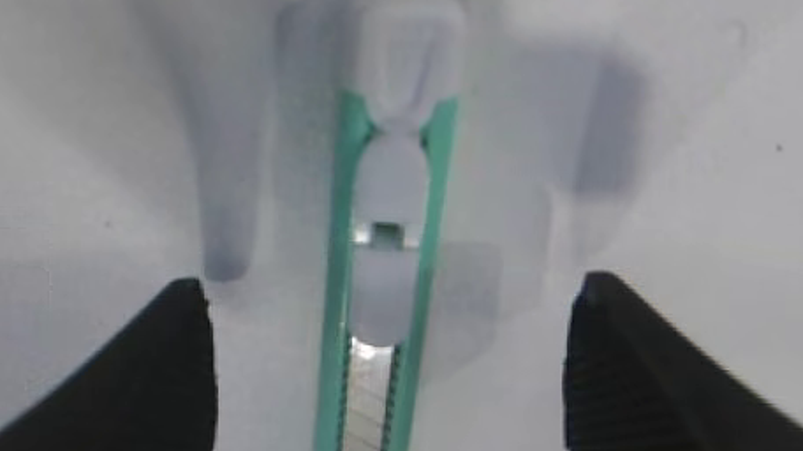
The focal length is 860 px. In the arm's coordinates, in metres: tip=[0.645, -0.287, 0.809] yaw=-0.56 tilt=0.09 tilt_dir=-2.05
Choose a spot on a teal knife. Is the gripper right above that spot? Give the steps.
Teal knife: at (388, 259)
Where the gripper would land: (385, 301)
Gap right in the picture ≈ 0.001 m
Gap up in the picture ≈ 0.009 m
Picture right, in the arm's axes = (cos(yaw), sin(yaw)) = (cos(-0.56), sin(-0.56)) = (0.847, -0.531)
Picture up, in the arm's axes = (-sin(yaw), cos(yaw)) = (0.531, 0.847)
Move = gap right × picture right + gap up × picture up = 0.001 × (0.847, -0.531) + 0.009 × (0.531, 0.847) = (0.006, 0.007) m
New position = tip + move = (0.645, -0.287) + (0.006, 0.007) = (0.651, -0.280) m
Length of the move = √(0.006² + 0.007²) = 0.009 m
Lined up (within 0.02 m)? 0.009 < 0.02, so yes
